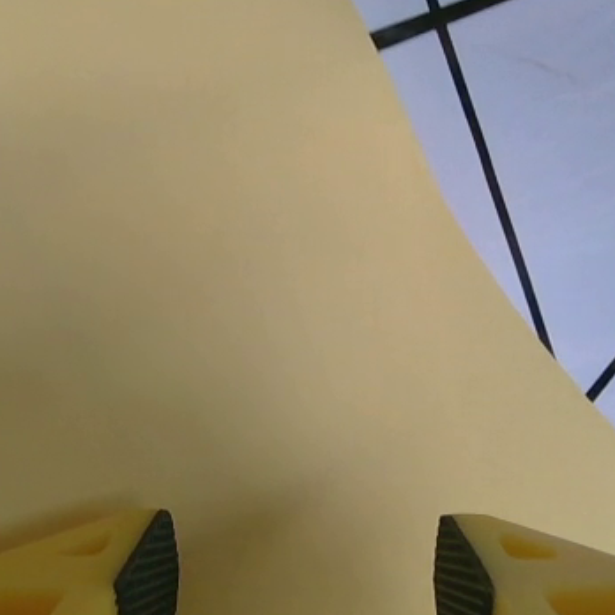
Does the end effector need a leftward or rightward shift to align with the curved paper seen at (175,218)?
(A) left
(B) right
A
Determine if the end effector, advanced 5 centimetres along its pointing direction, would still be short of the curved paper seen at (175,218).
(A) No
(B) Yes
A
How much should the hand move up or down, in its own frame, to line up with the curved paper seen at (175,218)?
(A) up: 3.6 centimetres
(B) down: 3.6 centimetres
A
